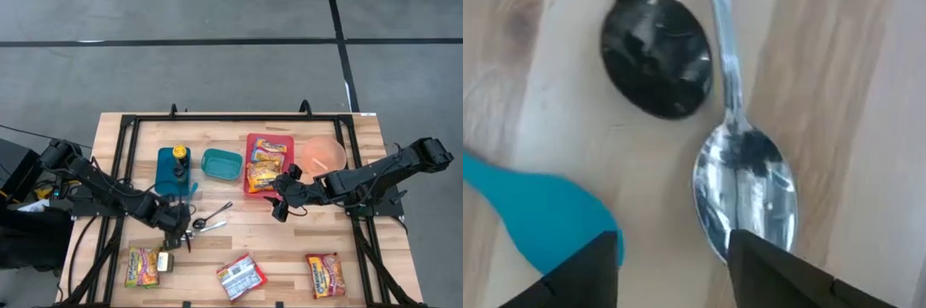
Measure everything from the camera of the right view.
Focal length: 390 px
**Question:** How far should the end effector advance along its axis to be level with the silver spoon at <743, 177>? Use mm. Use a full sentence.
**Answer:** Counting only the direction the gripper points, the silver spoon at <743, 177> is ahead of the jaw tips by 33 mm.

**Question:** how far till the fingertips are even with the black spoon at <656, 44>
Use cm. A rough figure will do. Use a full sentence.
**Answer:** Projected onto the approach axis, the distance from the fingertips to the black spoon at <656, 44> comes to 4 cm.

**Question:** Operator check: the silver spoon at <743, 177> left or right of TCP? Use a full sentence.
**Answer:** To center on the silver spoon at <743, 177>, the arm must translate right.

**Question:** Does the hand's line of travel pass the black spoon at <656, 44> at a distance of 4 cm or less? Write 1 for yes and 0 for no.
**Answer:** 0

